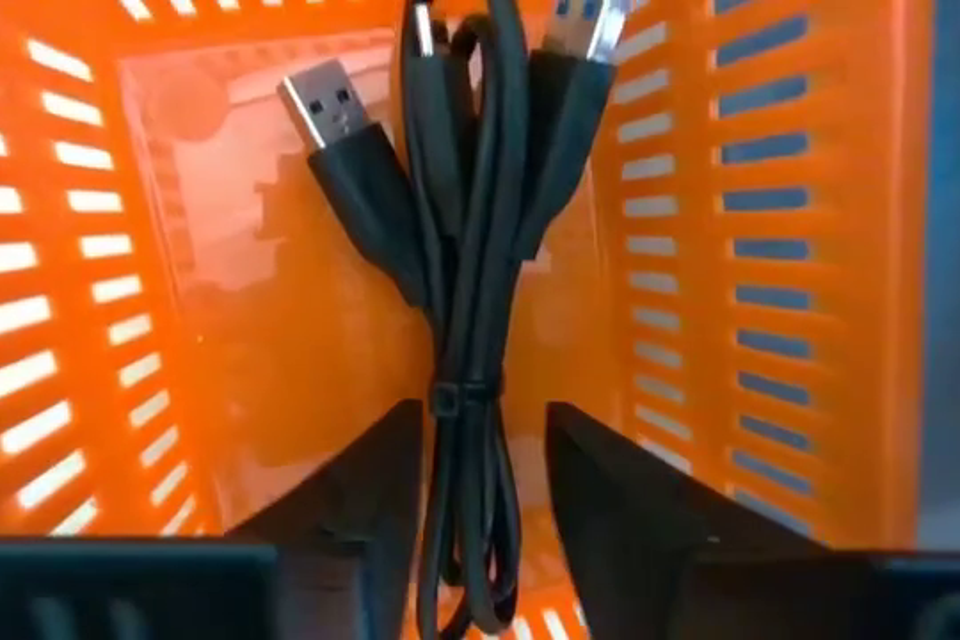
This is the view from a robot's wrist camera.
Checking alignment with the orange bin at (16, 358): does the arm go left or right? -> Easy: left.
